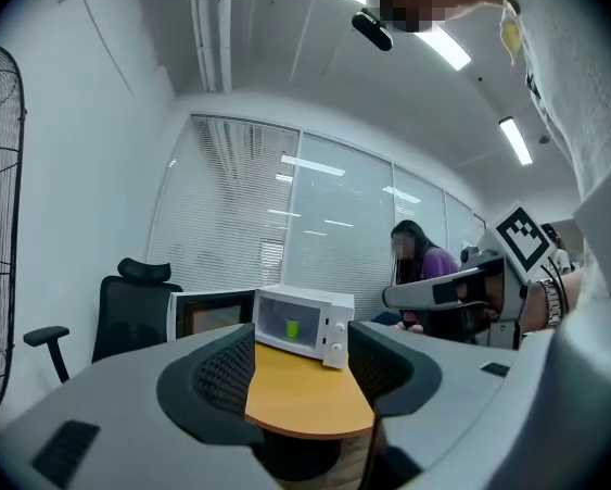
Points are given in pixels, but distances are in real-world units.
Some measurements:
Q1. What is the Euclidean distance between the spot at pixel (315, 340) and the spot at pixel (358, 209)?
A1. ~1.23 m

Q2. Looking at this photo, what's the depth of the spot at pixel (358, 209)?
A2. Its depth is about 1.52 m.

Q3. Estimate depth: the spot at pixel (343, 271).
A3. Looks like 1.41 m.

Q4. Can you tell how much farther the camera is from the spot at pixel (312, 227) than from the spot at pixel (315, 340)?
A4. Estimated 0.69 m.

